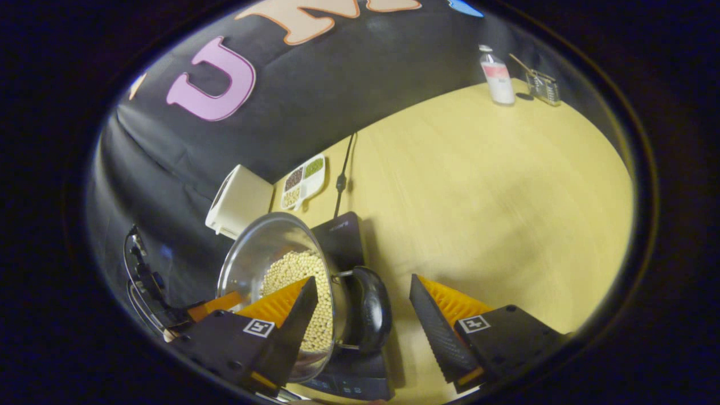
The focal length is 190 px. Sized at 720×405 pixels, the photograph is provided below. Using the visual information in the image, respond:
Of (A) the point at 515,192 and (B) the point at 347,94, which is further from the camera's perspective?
(B) the point at 347,94

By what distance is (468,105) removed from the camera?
1.071 feet

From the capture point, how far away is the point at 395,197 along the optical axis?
306 millimetres

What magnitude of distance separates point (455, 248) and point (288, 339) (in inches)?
8.48

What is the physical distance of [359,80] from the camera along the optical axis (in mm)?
349

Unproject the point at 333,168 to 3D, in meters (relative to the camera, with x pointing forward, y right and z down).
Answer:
(0.447, -0.066, -0.096)

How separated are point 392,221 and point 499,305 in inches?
8.43

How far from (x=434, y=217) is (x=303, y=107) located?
415mm

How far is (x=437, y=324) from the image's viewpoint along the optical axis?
0.076 metres

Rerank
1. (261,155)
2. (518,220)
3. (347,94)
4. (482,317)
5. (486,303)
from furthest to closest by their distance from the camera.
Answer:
(261,155)
(347,94)
(518,220)
(486,303)
(482,317)

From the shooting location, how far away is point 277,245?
27.4cm

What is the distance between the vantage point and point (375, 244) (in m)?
0.278

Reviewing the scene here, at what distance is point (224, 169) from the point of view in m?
0.468

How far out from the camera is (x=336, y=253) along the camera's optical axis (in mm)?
234

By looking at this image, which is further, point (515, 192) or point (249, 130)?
point (249, 130)

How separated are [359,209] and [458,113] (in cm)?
34.0

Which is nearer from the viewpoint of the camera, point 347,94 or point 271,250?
point 271,250

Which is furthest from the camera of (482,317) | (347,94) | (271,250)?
(347,94)

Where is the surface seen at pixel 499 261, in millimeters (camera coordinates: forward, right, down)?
(161, 168, 78)

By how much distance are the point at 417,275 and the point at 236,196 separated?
0.480 m

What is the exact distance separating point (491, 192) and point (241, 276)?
1.487ft

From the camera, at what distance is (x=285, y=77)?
0.307 m

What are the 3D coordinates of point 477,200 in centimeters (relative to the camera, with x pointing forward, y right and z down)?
(22.1, 16.5, -0.4)
